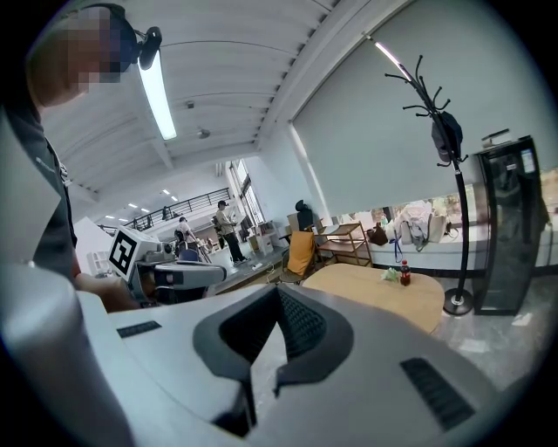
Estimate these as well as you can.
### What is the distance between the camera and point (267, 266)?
2.51 metres

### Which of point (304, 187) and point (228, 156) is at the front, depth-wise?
Point (304, 187)

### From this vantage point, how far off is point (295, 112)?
1.83 metres

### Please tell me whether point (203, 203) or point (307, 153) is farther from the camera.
Point (203, 203)

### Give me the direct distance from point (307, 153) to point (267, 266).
2.22 metres

